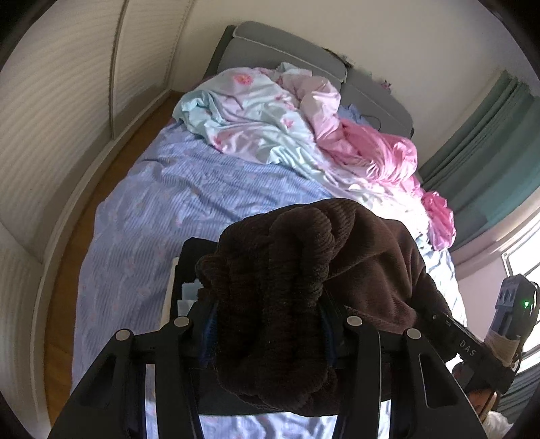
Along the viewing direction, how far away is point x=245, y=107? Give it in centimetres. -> 67.0 cm.
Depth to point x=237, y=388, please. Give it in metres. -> 0.074 m.
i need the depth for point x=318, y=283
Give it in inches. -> 3.4 in.
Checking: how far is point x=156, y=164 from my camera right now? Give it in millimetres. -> 460 mm.
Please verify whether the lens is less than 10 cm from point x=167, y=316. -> No.
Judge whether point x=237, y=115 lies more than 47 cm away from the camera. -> Yes.
